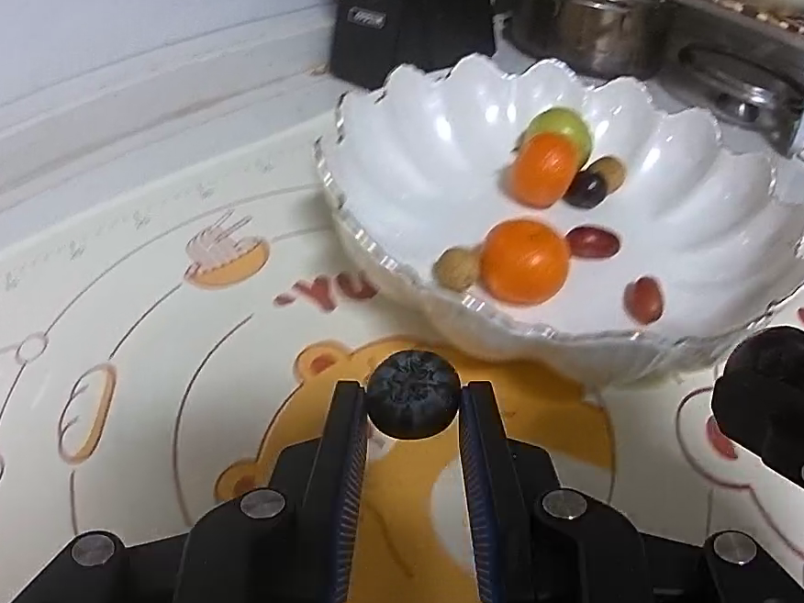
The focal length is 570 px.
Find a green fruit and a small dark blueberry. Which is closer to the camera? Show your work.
Green fruit: at (562, 127), depth ~ 36.8 cm
Small dark blueberry: at (412, 407), depth ~ 11.7 cm
Compare the depths: 11.7 < 36.8
Closer: small dark blueberry
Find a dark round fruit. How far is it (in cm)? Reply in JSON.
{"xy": [589, 189], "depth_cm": 35.3}
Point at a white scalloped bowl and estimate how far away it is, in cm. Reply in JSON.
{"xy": [419, 163], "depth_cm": 37.2}
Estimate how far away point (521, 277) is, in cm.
27.5
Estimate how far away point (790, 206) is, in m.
0.283
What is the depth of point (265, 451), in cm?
22.6
